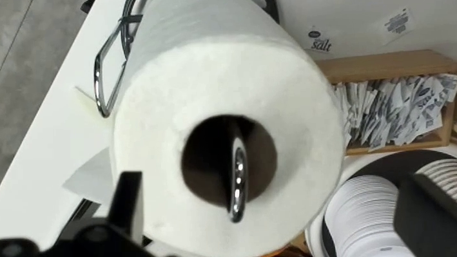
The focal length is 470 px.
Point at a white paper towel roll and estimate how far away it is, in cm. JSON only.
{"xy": [218, 64], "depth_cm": 18.7}
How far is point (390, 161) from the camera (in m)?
0.54
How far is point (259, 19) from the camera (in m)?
0.23
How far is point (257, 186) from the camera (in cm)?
21.8
